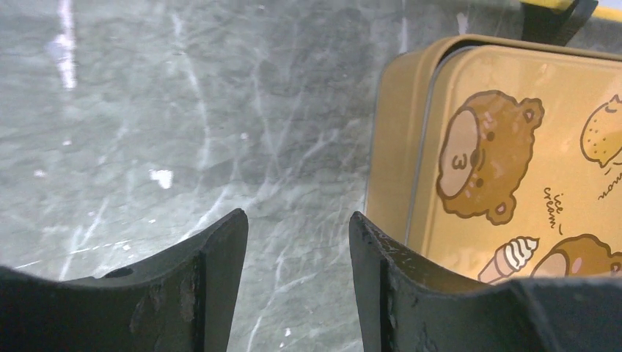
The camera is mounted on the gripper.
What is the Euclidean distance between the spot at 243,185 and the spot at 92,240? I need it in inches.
3.7in
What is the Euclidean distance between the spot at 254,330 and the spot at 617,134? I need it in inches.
9.4in
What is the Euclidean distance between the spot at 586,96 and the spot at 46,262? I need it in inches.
11.8in
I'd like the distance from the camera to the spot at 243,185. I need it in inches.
7.7in
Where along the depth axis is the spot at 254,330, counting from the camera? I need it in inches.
8.6in
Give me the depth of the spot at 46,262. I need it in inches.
7.2in
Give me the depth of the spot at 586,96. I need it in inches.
5.7in
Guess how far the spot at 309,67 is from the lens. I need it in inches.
7.3in
